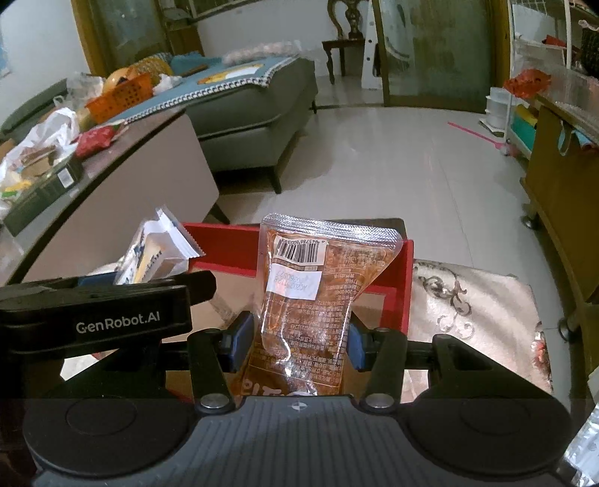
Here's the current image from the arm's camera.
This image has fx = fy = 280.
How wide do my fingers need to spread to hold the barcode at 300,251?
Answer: around 14 mm
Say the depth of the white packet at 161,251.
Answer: around 141 mm
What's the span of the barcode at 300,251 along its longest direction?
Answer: around 28 mm
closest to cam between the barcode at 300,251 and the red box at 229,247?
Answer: the barcode
